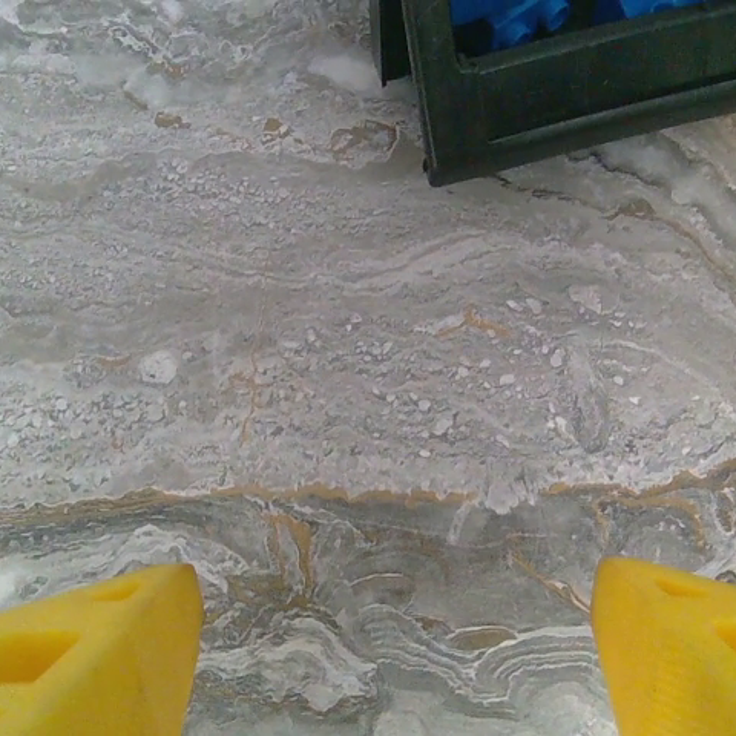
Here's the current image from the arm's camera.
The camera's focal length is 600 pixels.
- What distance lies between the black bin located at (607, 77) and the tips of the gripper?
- Close to 136 millimeters.
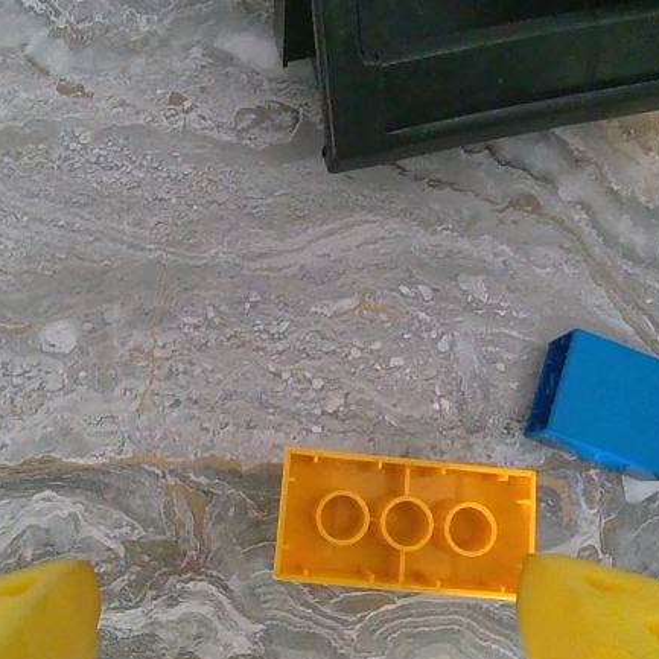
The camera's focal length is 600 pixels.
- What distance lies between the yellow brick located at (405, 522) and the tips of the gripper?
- Close to 64 millimeters.
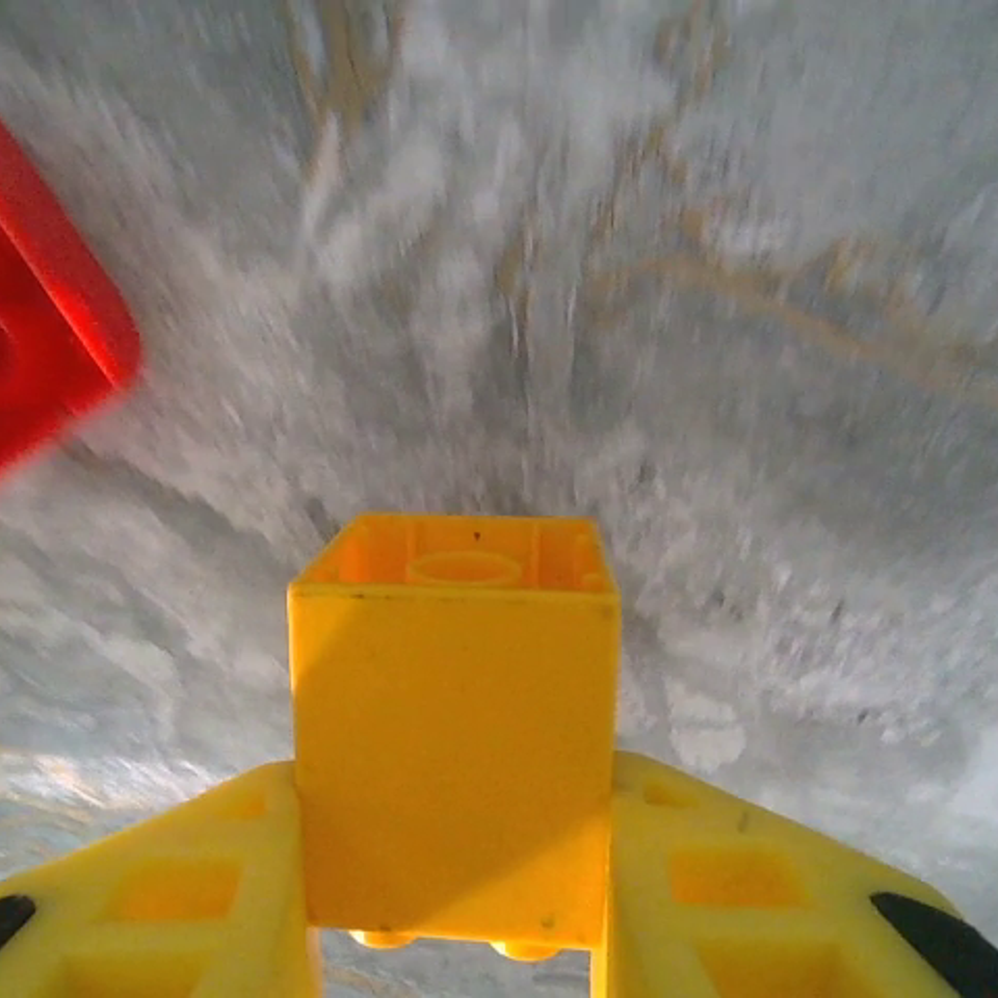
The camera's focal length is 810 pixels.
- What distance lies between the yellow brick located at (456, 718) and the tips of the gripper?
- Close to 23 millimeters.
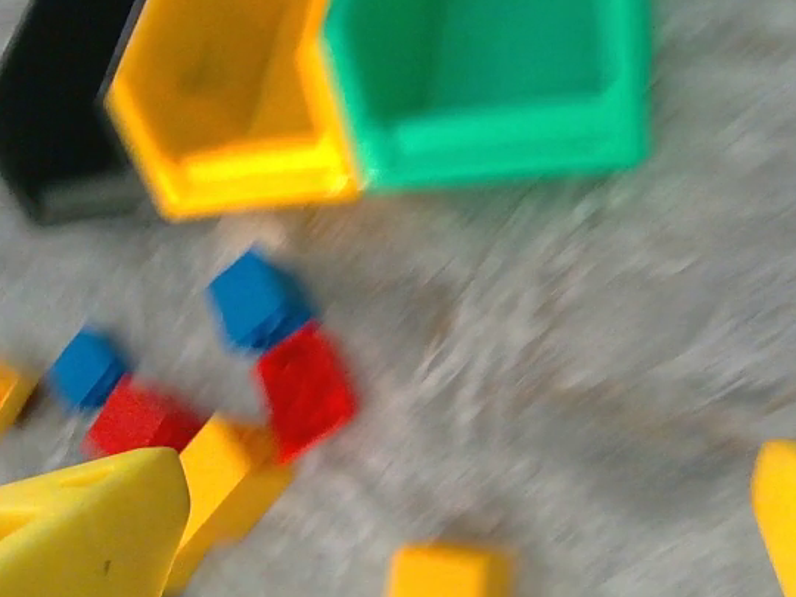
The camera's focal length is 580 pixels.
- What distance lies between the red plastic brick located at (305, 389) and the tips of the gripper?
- Close to 163 millimeters.
